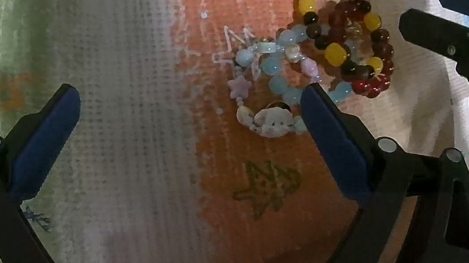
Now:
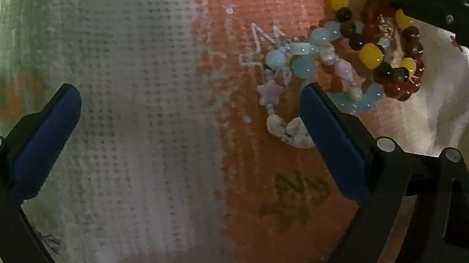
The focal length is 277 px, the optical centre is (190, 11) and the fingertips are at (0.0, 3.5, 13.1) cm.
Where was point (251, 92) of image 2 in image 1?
[223, 86]
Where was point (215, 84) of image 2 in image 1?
[190, 79]
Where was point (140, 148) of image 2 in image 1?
[124, 133]
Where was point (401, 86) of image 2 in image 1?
[367, 83]
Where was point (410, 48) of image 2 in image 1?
[379, 49]
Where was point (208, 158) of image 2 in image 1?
[183, 143]
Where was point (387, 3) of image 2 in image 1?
[356, 8]
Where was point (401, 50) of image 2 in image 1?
[371, 51]
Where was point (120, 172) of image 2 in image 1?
[106, 155]
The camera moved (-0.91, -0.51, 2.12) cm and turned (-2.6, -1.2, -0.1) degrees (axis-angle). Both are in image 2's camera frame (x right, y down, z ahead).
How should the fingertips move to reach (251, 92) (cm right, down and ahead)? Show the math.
Same point in image 1: (223, 86)
Lens distortion: too large to triangulate
Depth ~ 13.4 cm
Right of the camera ~ 3.1 cm
Down from the camera ~ 4.1 cm
From the fingertips = (right, down, depth) - fingertips = (3.1, 4.1, 13.4) - (0.0, 3.5, 13.1) = (3.1, 0.6, 0.3) cm
If I closed now, would that point be between the fingertips? maybe
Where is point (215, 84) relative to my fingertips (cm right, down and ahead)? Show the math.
Same point in image 1: (190, 79)
Lens distortion: small
Corrected for the turn = (190, 79) rotated by (2.6, 1.2, 0.1) degrees = (196, 66)
Shift in x = 196 - 215 = -19 px
Pixels from centre = 196 - 190 = 6 px
Depth = (focal length * move right - pixels from centre * move ahead) / shift = (277 * (-0.91) - 6 * 2.12) / (-19) = (-252.07 - 12.72) / (-19) = -264.79 / (-19) = 13.9 cm
Right of the camera = (x - centre x) * depth / focal length = (215 - 190) * 13.9 / 277 = 1.3 cm
Down from the camera = (y - centre y) * depth / focal length = (84 - 11) * 13.9 / 277 = 3.7 cm
From the fingertips = (right, down, depth) - fingertips = (1.3, 3.7, 13.9) - (0.0, 3.5, 13.1) = (1.3, 0.2, 0.8) cm
If I closed now, would that point be between the fingertips? maybe
